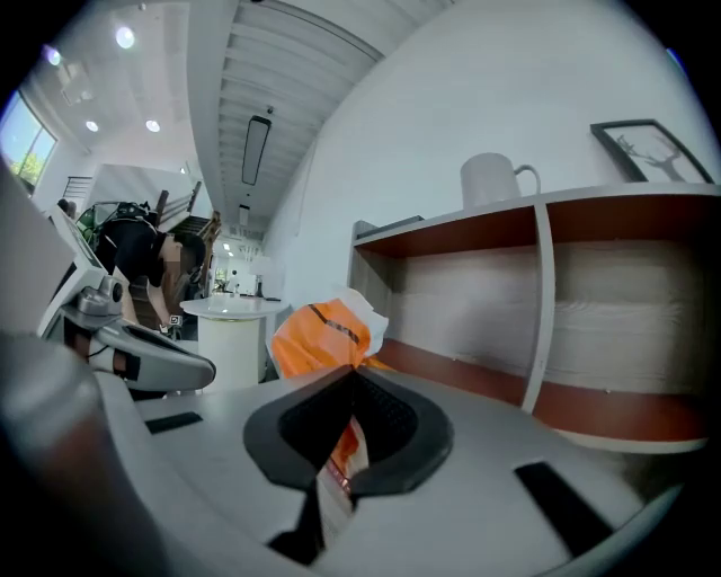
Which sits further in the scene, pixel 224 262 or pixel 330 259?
pixel 224 262

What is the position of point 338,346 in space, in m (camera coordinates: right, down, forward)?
(-0.017, 0.046, 0.123)

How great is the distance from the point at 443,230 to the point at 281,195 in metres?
3.578

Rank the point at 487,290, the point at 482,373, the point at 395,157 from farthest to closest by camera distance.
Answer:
the point at 395,157 → the point at 487,290 → the point at 482,373

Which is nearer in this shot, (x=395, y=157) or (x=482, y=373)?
(x=482, y=373)

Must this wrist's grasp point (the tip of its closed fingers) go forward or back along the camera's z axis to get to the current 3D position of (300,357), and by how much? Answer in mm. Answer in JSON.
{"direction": "forward", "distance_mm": 34}

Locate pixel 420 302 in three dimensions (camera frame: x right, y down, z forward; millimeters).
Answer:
(130, 36, 355)

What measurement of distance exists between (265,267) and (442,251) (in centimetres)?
146.4

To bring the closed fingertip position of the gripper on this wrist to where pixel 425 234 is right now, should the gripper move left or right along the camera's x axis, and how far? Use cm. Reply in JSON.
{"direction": "right", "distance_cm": 10.4}

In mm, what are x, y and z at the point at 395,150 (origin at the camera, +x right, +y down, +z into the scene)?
(115, -440, 462)

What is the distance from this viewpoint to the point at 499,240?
0.681 feet

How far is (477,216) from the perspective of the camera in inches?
6.32

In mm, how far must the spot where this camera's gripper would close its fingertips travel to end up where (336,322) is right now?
41

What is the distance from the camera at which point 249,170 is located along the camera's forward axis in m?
1.711

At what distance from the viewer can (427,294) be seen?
344 millimetres

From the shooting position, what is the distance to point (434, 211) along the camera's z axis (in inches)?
13.50

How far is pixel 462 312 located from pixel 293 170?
9.620 ft

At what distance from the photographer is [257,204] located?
322.3 cm

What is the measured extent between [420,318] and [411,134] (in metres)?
0.539

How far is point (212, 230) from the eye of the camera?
3067 mm

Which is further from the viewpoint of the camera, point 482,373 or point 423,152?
point 423,152

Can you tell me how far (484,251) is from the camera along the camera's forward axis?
0.840 feet

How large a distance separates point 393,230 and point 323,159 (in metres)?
1.216

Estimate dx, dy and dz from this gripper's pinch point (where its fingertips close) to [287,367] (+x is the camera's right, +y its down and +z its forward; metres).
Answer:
(-0.059, 0.022, 0.033)

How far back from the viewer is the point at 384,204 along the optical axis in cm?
48.0

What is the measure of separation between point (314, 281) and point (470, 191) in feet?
2.504

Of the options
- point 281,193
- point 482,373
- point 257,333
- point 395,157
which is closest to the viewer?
point 482,373
